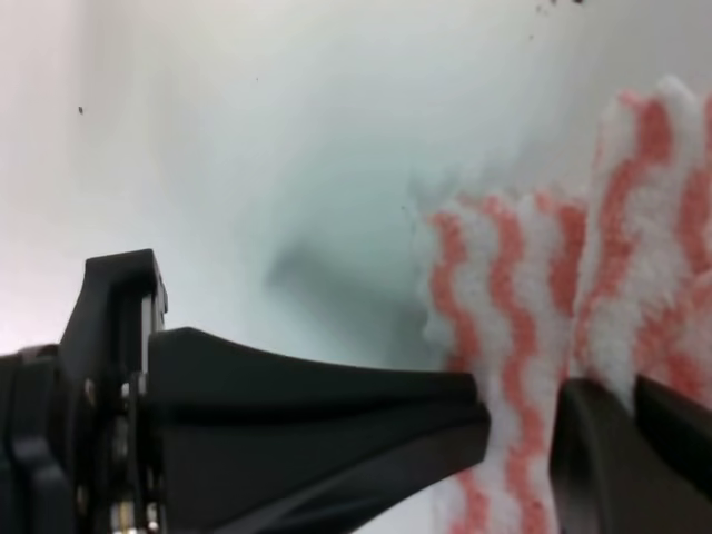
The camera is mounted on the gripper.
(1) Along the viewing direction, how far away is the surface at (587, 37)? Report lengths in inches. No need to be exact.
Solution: 6 in
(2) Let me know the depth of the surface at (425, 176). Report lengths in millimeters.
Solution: 174 mm
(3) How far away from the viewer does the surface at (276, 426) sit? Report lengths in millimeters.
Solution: 137 mm
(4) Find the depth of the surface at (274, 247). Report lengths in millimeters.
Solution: 206 mm
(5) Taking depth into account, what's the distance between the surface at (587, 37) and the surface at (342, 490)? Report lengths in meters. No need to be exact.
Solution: 0.11 m
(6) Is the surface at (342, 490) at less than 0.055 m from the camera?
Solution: nope
